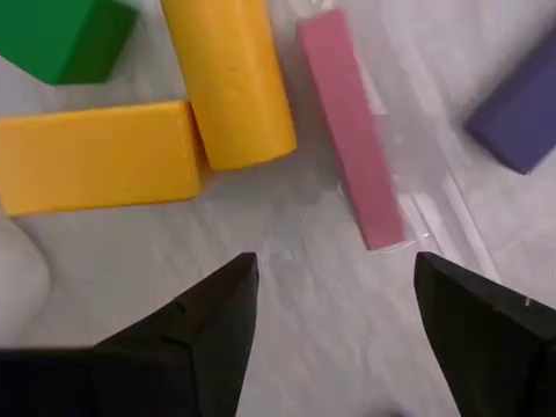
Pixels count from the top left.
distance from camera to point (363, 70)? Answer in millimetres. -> 135 millimetres
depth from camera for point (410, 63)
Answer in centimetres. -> 13.3 centimetres
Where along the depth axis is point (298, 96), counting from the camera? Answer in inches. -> 5.4 inches
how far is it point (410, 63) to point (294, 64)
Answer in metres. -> 0.042 metres
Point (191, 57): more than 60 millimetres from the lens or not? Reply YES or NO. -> YES
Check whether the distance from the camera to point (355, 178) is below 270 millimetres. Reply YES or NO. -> YES
